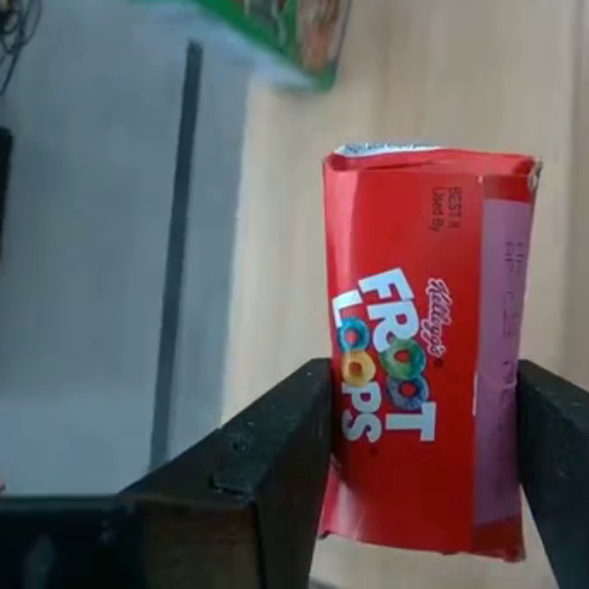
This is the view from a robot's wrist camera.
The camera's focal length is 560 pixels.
<question>Should the green box near (280,7) be moved right in order to line up with the stationary gripper? Answer yes or no.</question>
<answer>Yes</answer>
<question>With the camera as the reference point, is the green box near (280,7) farther or closer than the red cereal box near (428,205)?</question>
<answer>Farther</answer>
<question>I need the red cereal box near (428,205) at the green box near (280,7). Do I move it left or right in the picture?</question>
<answer>Left</answer>
